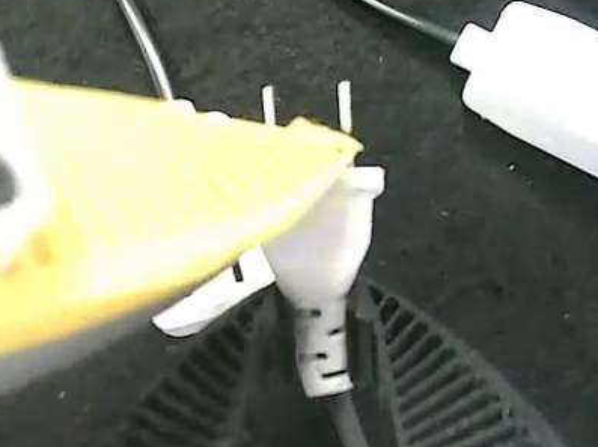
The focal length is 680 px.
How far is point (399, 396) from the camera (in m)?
0.100
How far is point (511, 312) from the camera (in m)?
0.182
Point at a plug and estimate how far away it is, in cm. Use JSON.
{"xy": [532, 65], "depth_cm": 17.6}
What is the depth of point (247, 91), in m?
0.187
